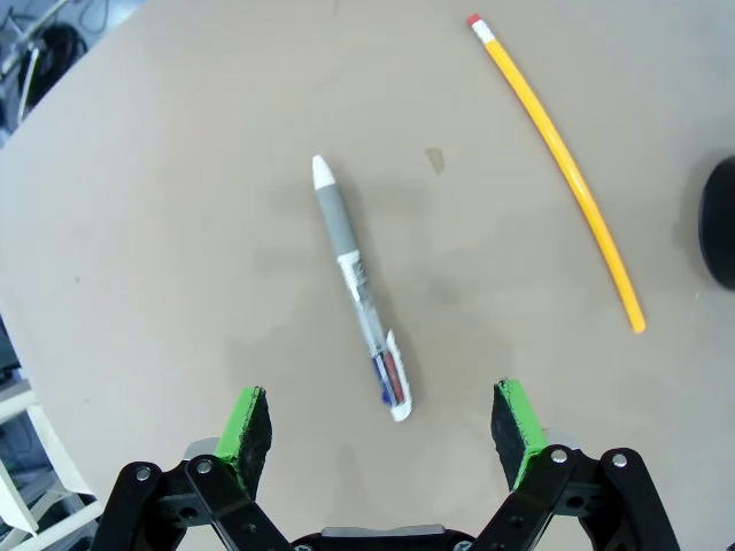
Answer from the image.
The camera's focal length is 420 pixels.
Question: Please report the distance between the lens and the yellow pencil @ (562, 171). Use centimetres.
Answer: around 18.9 centimetres

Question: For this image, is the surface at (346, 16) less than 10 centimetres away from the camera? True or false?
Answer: false

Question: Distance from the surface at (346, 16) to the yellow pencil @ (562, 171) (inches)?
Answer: around 5.5 inches

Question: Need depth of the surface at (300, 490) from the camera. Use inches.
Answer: around 9.6 inches

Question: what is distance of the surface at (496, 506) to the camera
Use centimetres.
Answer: around 22.7 centimetres

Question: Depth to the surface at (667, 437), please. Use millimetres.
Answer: around 203 millimetres

